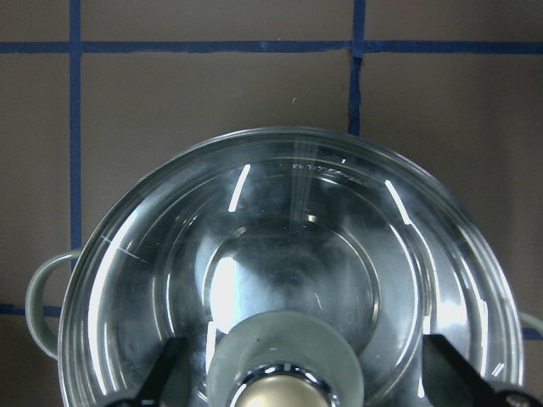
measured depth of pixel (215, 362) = 17 cm
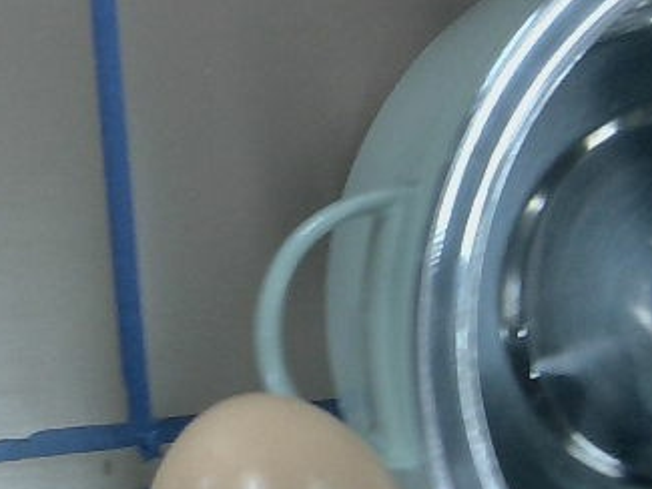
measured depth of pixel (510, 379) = 33 cm
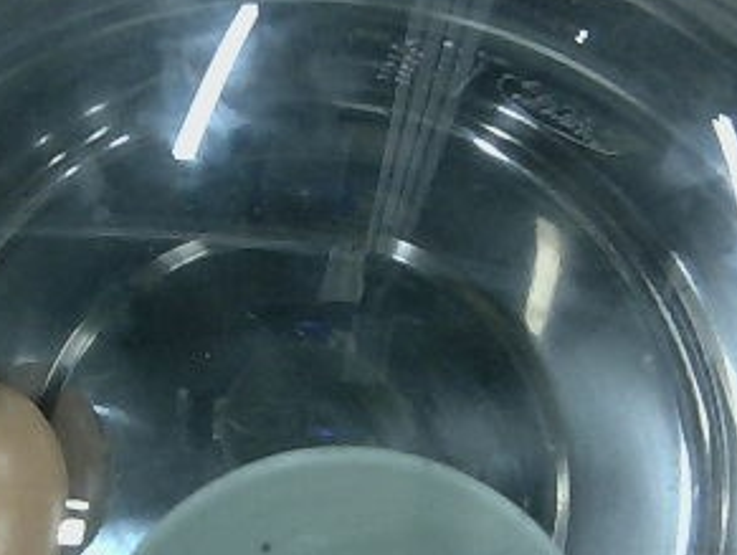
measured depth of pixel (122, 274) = 28 cm
